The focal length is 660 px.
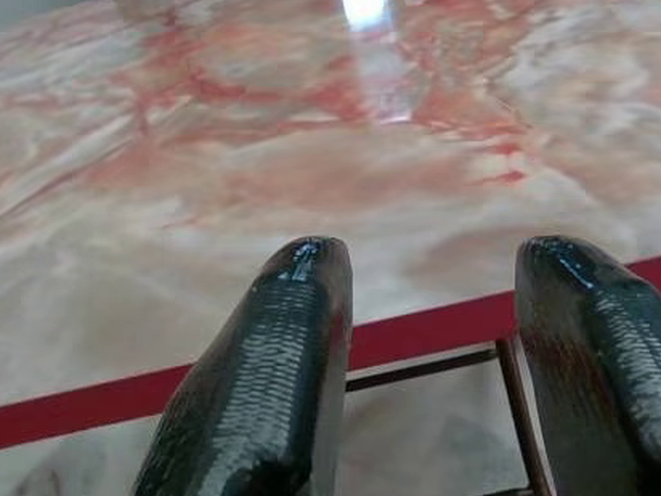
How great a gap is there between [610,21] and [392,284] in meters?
0.255

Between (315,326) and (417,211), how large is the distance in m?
0.185

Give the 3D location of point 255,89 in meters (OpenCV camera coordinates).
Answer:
(-0.048, -0.103, 0.424)

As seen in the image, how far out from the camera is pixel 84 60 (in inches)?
24.78

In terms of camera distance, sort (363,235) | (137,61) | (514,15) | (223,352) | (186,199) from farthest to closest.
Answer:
1. (137,61)
2. (514,15)
3. (186,199)
4. (363,235)
5. (223,352)

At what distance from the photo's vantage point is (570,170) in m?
0.246

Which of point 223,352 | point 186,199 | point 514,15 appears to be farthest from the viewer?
point 514,15

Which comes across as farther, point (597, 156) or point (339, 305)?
point (597, 156)

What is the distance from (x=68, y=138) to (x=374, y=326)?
306 millimetres

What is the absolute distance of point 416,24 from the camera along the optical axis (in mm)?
457

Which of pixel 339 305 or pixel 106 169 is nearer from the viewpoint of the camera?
pixel 339 305

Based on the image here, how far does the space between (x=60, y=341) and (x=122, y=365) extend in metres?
0.035

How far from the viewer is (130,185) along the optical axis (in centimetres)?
34.2

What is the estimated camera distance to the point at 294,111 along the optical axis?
373mm

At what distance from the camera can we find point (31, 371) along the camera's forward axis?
233mm

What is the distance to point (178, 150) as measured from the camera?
1.204ft

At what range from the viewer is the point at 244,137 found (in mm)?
359

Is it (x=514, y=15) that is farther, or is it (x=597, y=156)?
(x=514, y=15)

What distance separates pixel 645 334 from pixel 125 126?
40.6 cm

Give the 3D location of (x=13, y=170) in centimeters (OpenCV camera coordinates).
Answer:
(-18.9, -4.7, 40.8)

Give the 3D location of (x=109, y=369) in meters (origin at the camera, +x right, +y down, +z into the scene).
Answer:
(-0.071, 0.039, 0.222)

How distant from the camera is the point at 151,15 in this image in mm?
757

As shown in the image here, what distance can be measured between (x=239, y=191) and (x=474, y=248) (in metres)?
0.124
